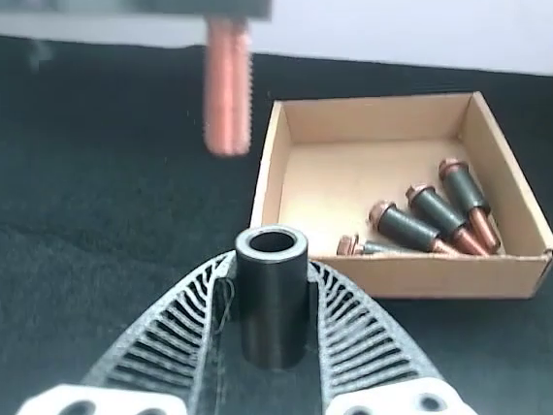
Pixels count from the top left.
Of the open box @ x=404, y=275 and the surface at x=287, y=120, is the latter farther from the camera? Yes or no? Yes
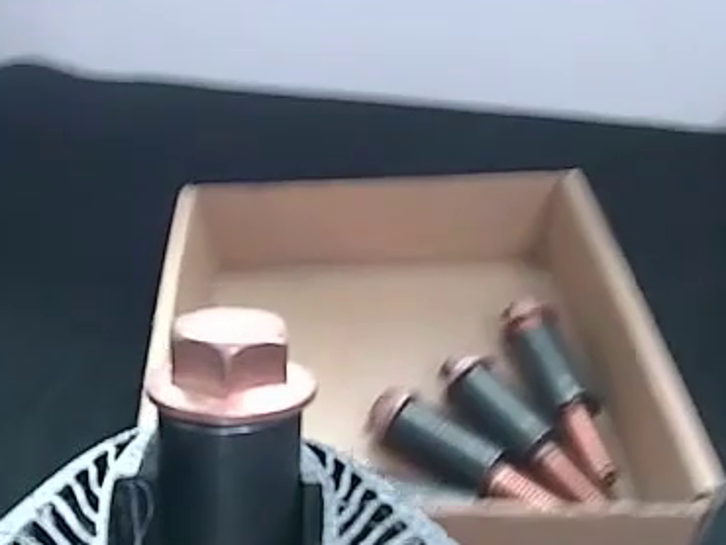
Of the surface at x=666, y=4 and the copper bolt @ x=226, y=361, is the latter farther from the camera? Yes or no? No
